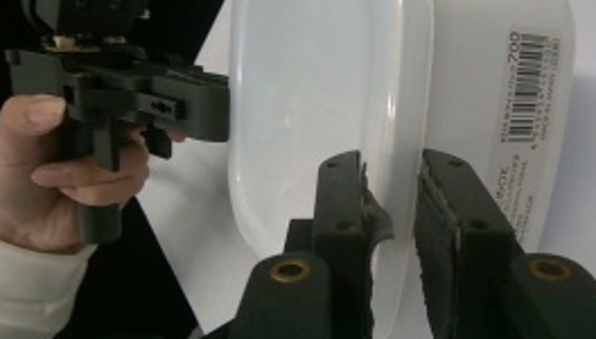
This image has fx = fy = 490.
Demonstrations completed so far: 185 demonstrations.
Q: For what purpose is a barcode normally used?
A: Identifying products when scanned
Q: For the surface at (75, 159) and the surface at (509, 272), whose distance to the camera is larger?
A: surface at (75, 159)
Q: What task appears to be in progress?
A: Gripping a plastic container
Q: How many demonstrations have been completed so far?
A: 185 demonstrations
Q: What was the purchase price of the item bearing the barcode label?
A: The photo cannot show that.
